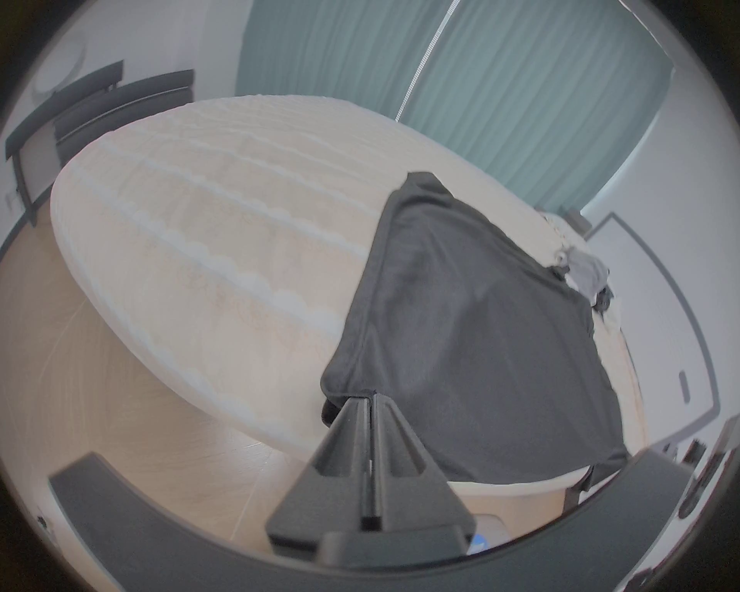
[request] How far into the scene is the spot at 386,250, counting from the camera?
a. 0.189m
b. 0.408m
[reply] a. 0.189m
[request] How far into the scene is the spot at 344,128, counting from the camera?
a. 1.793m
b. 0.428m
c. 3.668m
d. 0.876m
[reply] b. 0.428m
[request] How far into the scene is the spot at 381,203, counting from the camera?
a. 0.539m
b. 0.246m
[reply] b. 0.246m
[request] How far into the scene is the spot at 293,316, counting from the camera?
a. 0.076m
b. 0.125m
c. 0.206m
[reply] b. 0.125m
